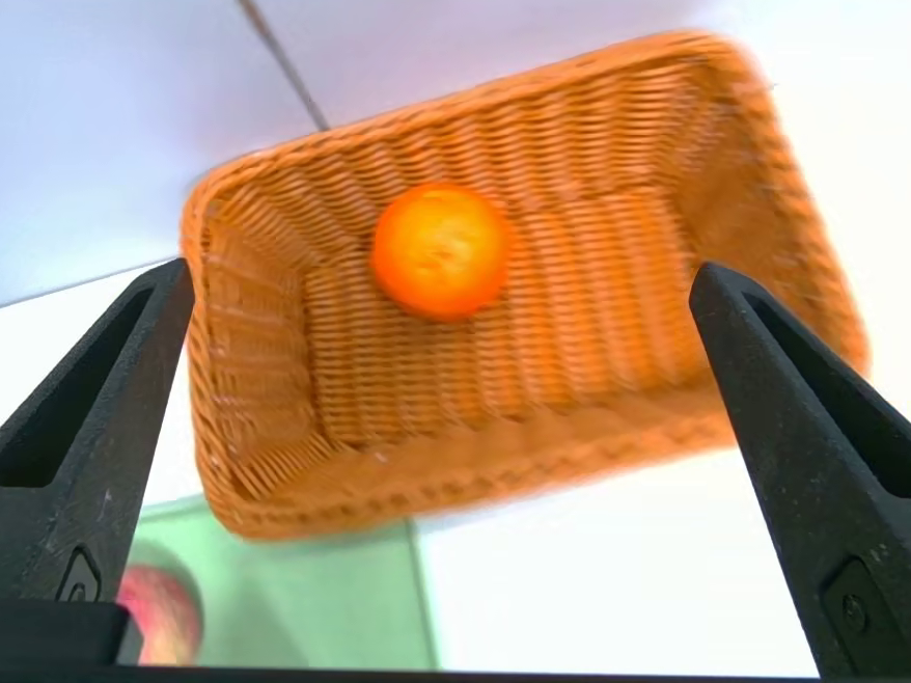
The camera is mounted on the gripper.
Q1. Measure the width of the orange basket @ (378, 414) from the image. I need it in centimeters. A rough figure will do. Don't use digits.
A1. nineteen centimetres

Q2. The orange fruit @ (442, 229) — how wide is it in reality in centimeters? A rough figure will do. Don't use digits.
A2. seven centimetres

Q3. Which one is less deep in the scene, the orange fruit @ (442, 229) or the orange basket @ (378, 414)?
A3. the orange fruit

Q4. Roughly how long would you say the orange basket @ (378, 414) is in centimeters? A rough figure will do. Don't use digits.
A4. twenty-nine centimetres

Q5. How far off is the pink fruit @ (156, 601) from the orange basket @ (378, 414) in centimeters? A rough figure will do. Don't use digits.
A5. fifteen centimetres

